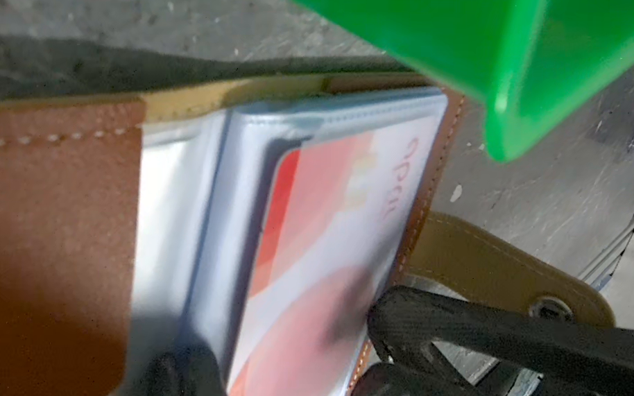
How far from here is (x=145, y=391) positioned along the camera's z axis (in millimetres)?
85

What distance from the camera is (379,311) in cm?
13.9

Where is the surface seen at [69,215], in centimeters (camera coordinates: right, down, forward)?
(-3.2, 0.3, 5.6)

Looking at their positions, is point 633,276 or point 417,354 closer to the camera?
point 417,354

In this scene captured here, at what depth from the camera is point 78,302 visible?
0.207 ft

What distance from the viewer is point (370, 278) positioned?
0.128 meters

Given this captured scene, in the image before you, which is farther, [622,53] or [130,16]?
[622,53]

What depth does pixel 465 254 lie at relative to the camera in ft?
0.511

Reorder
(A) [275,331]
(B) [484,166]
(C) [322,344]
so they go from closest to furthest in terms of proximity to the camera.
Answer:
1. (A) [275,331]
2. (C) [322,344]
3. (B) [484,166]

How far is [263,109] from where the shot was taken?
0.077 metres

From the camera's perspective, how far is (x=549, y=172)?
26.4 centimetres

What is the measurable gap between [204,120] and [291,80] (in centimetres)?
2.3

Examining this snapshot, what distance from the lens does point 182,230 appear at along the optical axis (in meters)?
0.076

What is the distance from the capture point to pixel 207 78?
2.87 inches

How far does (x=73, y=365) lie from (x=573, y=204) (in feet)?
1.081

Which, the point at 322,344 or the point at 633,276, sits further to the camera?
the point at 633,276

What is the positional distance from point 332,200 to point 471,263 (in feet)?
0.245

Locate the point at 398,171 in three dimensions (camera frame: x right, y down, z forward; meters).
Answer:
(0.017, -0.006, 0.112)

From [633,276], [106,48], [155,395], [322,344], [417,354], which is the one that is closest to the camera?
[106,48]

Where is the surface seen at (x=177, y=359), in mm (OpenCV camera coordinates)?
(-27, 28, 89)

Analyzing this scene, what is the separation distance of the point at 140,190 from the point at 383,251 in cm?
7.5

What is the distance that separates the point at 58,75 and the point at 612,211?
19.80 inches

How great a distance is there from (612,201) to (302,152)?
1.433 ft
